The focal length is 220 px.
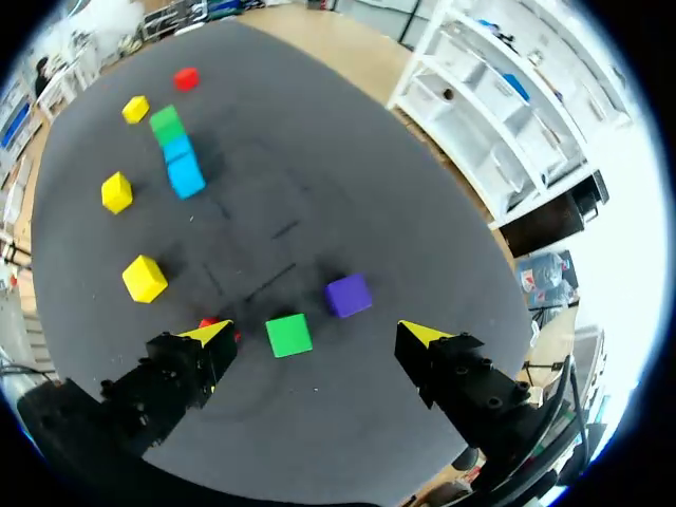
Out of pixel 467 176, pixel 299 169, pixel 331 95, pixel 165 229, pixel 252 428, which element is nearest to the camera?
pixel 252 428

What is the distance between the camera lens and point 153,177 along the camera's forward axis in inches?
8.07

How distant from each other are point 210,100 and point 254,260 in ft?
0.865

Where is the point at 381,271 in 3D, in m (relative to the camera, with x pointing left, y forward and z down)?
(-0.060, 0.225, 0.027)

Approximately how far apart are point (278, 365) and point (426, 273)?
18.4 cm

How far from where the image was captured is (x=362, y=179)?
254mm

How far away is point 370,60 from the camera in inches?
63.22

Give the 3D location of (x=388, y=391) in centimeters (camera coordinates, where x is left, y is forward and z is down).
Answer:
(-6.6, 18.8, 15.0)

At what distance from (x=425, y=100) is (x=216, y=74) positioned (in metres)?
1.345

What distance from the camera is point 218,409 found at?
153mm

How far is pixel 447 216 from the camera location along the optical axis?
26.5cm

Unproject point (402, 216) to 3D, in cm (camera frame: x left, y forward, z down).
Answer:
(-9.3, 25.0, -3.6)

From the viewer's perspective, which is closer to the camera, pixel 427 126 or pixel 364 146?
pixel 364 146

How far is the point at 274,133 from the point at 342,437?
35.9 cm

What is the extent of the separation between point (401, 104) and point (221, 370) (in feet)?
5.514

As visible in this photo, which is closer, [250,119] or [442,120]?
[250,119]

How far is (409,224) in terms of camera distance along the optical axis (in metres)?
0.248

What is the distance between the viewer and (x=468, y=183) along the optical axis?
4.219ft

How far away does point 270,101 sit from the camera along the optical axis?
0.271 m

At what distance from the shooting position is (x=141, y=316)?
16.2cm

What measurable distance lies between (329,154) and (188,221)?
0.179 metres

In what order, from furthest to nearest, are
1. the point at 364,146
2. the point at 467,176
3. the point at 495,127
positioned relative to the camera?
the point at 467,176 → the point at 495,127 → the point at 364,146
